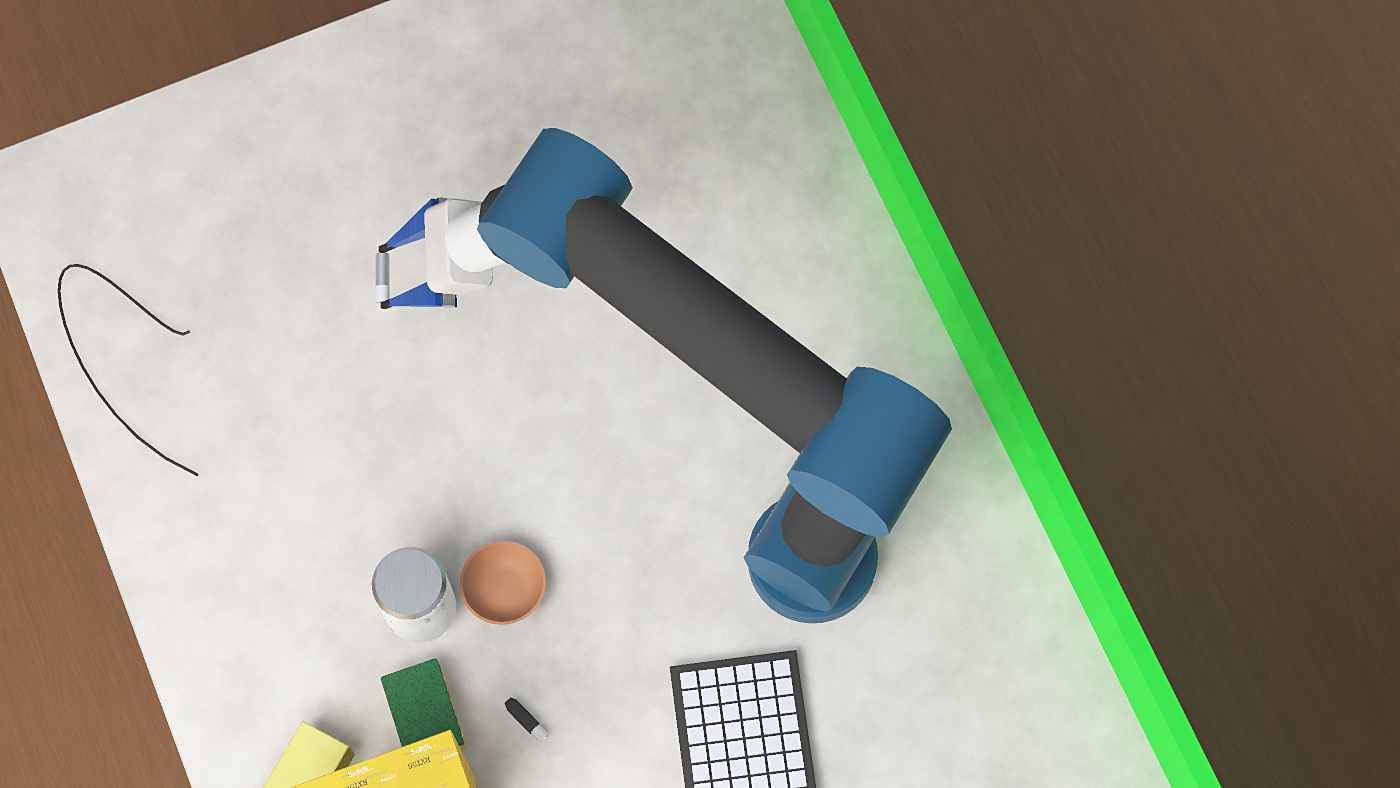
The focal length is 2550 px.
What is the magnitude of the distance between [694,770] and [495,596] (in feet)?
0.90

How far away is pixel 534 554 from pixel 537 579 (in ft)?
0.09

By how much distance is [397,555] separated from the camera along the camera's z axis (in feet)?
8.28

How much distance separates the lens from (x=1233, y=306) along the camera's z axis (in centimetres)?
345.8

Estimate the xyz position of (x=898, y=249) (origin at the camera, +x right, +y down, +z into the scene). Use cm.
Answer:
(21.4, -15.6, 274.3)

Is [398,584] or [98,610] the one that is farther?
[98,610]

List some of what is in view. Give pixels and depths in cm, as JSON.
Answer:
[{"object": "plug", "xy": [526, 719], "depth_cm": 256.9}]

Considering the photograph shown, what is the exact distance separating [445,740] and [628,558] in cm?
35.6

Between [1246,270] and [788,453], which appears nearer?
[788,453]

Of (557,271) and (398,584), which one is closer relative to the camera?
(557,271)

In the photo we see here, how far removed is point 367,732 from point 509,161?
0.64 meters

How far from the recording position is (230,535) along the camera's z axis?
8.684 ft

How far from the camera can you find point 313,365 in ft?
8.88

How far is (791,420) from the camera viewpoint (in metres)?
2.20

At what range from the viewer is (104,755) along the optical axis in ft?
10.74

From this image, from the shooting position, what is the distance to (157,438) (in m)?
2.68

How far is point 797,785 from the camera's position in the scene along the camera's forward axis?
254.2 centimetres

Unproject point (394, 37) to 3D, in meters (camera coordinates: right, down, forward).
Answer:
(-0.339, -0.396, 2.829)
